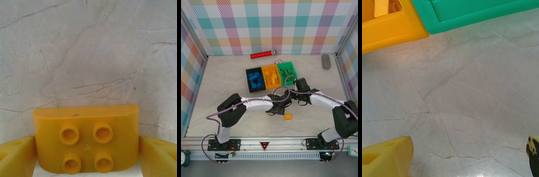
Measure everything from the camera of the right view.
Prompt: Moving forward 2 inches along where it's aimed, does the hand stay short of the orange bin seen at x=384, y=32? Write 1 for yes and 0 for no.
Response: 1

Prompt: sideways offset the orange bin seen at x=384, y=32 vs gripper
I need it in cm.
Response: left 8.4 centimeters

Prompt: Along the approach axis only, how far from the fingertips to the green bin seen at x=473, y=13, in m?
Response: about 0.067 meters

